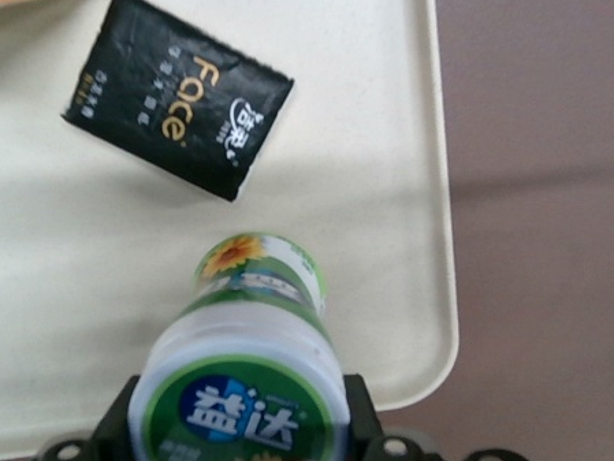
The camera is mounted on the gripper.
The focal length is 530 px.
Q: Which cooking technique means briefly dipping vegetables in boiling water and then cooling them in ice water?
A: Blanching
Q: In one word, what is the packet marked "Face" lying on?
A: Tray
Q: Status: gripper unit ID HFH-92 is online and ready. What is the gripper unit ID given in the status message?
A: The gripper unit ID is HFH-92.
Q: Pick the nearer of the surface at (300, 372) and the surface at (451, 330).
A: surface at (300, 372)
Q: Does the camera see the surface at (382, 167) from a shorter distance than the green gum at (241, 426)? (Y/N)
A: N
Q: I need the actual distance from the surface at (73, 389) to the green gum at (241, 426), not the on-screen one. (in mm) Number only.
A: 169
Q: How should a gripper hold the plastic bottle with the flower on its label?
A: Gently but firmly around its sides
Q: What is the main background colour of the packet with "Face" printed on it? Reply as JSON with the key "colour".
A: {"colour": "black"}
